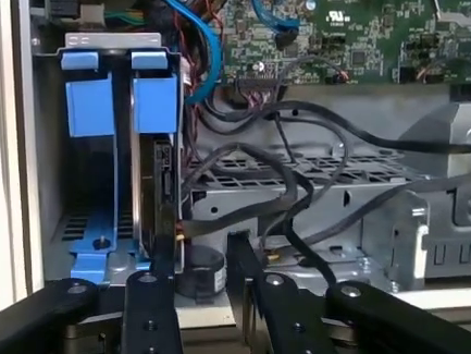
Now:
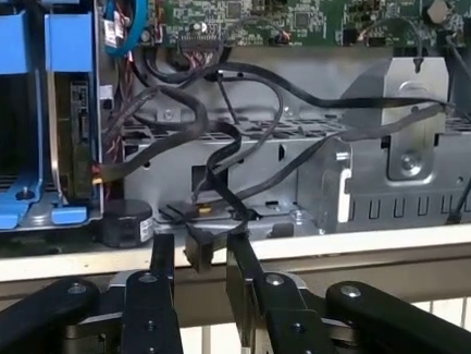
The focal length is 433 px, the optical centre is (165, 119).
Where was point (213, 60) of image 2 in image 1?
[271, 99]
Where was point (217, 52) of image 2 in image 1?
[274, 91]
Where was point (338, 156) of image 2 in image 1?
[414, 211]
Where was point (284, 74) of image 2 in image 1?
[340, 112]
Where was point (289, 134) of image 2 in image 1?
[351, 177]
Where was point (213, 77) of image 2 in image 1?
[271, 116]
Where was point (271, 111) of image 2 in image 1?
[325, 147]
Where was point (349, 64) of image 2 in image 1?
[404, 101]
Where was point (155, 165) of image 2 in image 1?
[222, 210]
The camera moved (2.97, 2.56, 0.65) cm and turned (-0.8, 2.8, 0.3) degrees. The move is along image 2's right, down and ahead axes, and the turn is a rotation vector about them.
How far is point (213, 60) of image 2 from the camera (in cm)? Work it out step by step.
Same point in image 1: (271, 99)
Lens distortion: small
Corrected for the turn = (271, 99) rotated by (0.8, -2.8, -0.3) degrees = (249, 93)
Parallax in x = 249 - 213 = 36 px
Pixels from centre = 249 - 165 = 84 px
Depth = (focal length · move right - pixels from centre · move ahead) / parallax = (433 · 2.97 - 84 · 0.65) / 36 = (1286.01 - 54.6) / 36 = 1231.41 / 36 = 34.2 cm
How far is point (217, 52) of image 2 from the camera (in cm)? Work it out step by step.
Same point in image 1: (274, 91)
Lens distortion: small
Corrected for the turn = (274, 91) rotated by (0.8, -2.8, -0.3) degrees = (252, 85)
Parallax in x = 252 - 217 = 35 px
Pixels from centre = 252 - 165 = 87 px
Depth = (focal length · move right - pixels from centre · move ahead) / parallax = (433 · 2.97 - 87 · 0.65) / 35 = (1286.01 - 56.55) / 35 = 1229.46 / 35 = 35.1 cm
